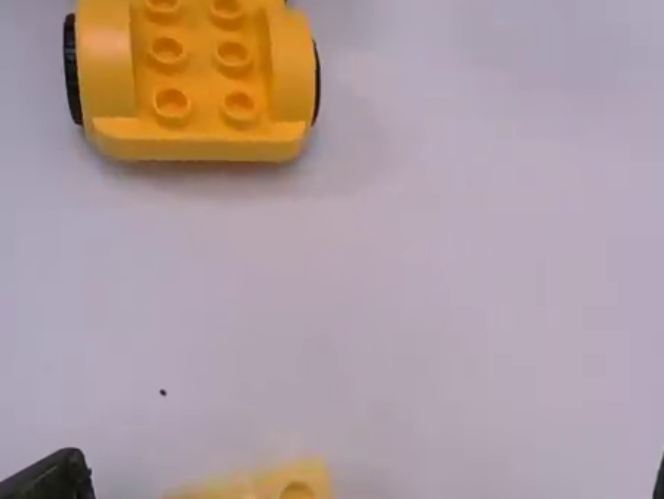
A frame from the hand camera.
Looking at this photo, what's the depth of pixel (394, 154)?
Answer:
approx. 182 mm
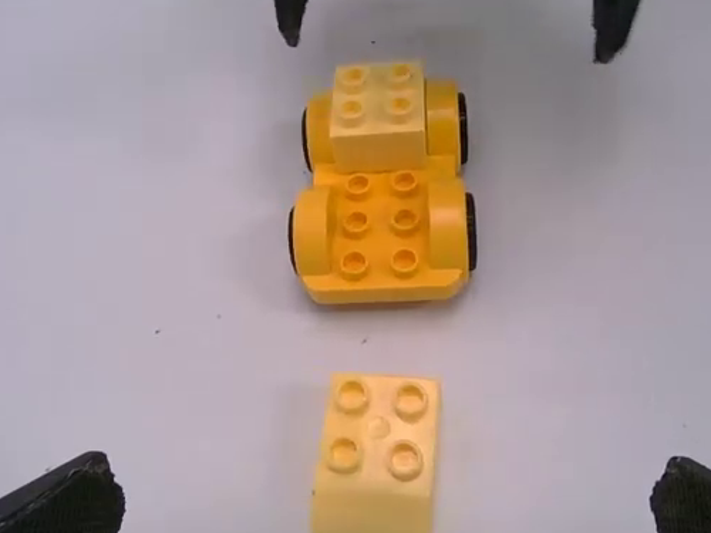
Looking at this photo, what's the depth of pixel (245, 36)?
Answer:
approx. 287 mm
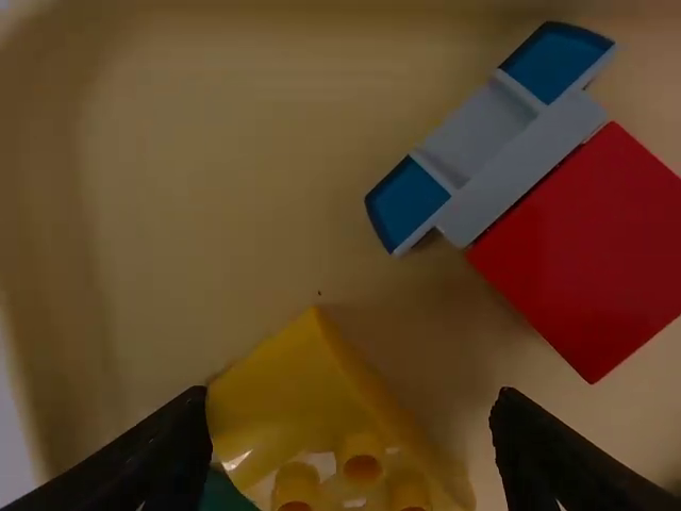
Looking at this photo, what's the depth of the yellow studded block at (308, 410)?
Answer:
approx. 82 mm
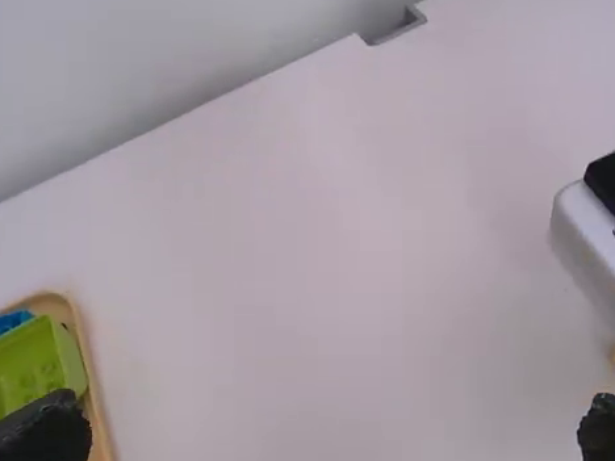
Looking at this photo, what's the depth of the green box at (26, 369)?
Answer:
approx. 359 mm
